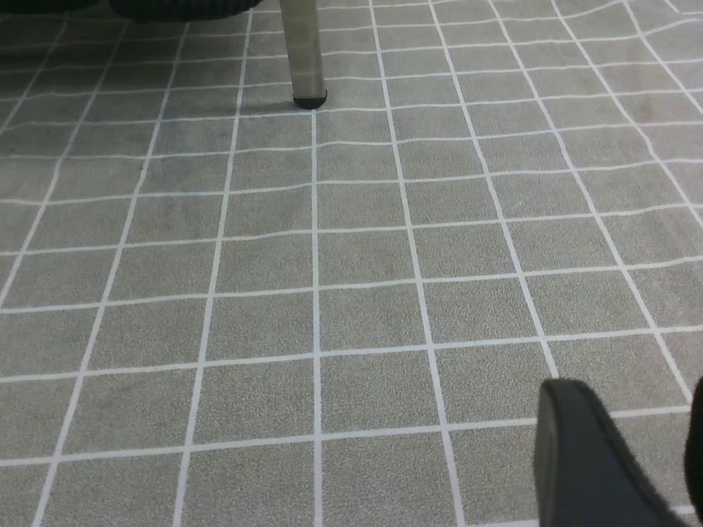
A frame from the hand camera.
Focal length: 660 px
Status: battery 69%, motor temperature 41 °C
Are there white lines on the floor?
Yes, in a grid.

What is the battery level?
The battery level is 69%.

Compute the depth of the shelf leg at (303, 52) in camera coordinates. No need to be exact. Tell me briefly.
42 centimeters or so.

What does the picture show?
A grey floor with a grid of white lines, with a light-coloured leg with a dark foot and a dark object at the top, and dark gripper fingers at the lower right.

